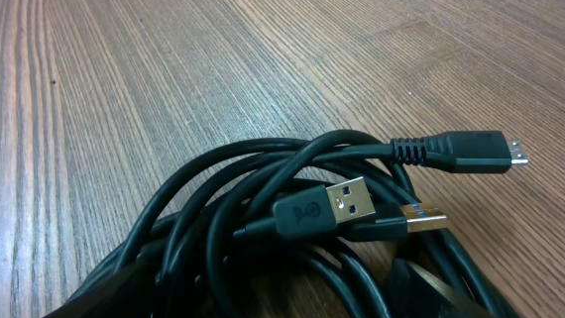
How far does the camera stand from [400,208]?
10.3 cm

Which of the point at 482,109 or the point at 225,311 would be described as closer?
the point at 225,311

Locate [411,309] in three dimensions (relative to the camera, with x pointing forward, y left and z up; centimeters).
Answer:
(8.4, -3.4, -3.9)

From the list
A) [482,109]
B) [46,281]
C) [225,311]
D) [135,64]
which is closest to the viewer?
[225,311]

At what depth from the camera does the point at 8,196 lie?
140 mm

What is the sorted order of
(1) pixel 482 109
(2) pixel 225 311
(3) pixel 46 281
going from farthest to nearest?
(1) pixel 482 109 > (3) pixel 46 281 > (2) pixel 225 311

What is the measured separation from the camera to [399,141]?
0.376ft

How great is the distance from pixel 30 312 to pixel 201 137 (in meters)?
0.094

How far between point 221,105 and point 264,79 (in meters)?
0.029

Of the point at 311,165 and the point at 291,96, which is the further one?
the point at 291,96

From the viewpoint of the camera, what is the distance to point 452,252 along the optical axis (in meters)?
0.103

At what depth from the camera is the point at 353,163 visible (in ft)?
0.387

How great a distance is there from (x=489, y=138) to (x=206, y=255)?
10.3 cm

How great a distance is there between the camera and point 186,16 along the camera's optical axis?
0.710ft

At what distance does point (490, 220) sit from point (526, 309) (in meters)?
0.032

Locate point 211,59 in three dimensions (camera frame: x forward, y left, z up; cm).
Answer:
(18.9, 4.2, 5.9)

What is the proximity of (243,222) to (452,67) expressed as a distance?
0.149 meters

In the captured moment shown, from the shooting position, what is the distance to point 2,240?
0.129 m

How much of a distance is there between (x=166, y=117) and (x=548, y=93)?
0.197 metres

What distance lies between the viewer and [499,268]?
0.117 metres

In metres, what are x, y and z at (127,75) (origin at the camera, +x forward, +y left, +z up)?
(0.183, 0.090, 0.048)

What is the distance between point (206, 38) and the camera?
0.202 metres

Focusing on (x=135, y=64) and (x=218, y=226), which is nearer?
(x=218, y=226)
